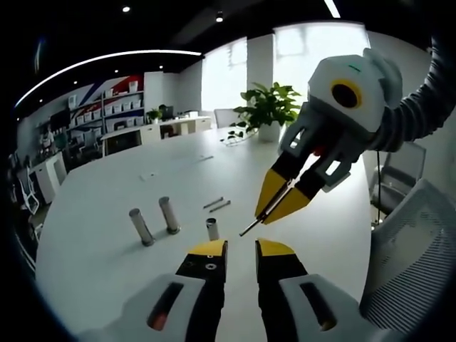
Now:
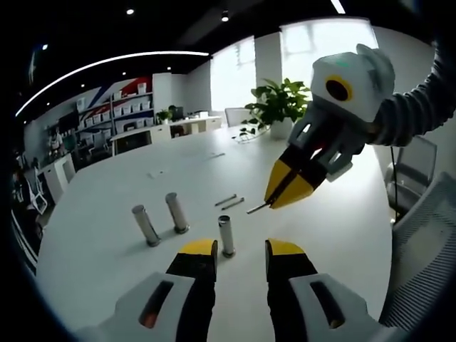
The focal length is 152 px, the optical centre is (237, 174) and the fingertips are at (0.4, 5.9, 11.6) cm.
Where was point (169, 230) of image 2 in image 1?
[162, 231]
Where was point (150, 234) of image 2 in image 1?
[145, 235]
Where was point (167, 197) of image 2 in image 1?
[160, 201]
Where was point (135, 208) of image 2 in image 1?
[131, 211]
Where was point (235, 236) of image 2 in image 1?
[222, 236]
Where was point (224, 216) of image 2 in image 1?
[211, 219]
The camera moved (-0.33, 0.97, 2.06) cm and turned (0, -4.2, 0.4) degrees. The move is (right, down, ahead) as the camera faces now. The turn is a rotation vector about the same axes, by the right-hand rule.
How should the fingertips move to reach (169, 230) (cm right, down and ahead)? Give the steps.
Match in image 1: (162, 231)
Lens distortion: too large to triangulate
Depth by eye: about 22.0 cm
Right of the camera: about -11.2 cm
Down from the camera: about 9.2 cm
From the fingertips = (right, down, depth) - fingertips = (-11.2, 9.2, 22.0) - (0.4, 5.9, 11.6) = (-11.6, 3.3, 10.4) cm
Would closing now pinch that exact spot? no
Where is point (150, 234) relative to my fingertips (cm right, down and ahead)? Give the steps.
Match in image 1: (145, 235)
Lens distortion: too large to triangulate
Depth by eye: about 18.1 cm
Right of the camera: about -12.5 cm
Down from the camera: about 8.6 cm
From the fingertips = (right, down, depth) - fingertips = (-12.5, 8.6, 18.1) - (0.4, 5.9, 11.6) = (-12.9, 2.7, 6.5) cm
Would closing now pinch that exact spot? no
